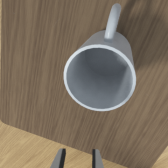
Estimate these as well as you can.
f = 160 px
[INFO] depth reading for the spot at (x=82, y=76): 0.231m.
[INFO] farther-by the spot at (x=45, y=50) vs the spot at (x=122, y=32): 0.040m.
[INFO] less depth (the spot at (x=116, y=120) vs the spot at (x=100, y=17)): The spot at (x=100, y=17).
